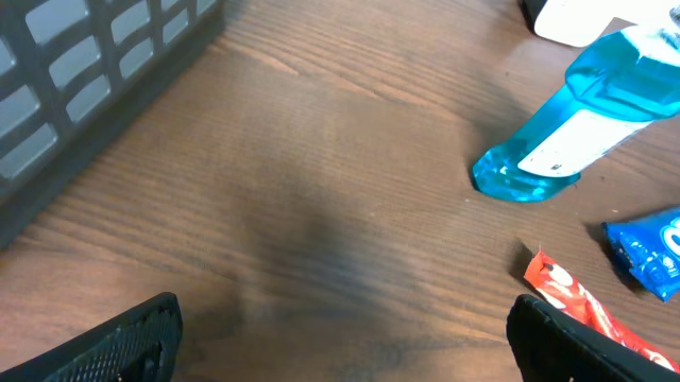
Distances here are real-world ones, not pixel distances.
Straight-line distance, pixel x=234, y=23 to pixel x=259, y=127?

Approximately 0.120 metres

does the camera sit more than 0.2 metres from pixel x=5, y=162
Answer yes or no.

No

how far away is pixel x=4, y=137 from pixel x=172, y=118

Approximately 0.107 metres

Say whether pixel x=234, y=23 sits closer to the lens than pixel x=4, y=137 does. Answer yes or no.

No

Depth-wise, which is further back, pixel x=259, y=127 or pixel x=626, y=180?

Pixel x=626, y=180

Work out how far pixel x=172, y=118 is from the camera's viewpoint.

Approximately 0.233 metres

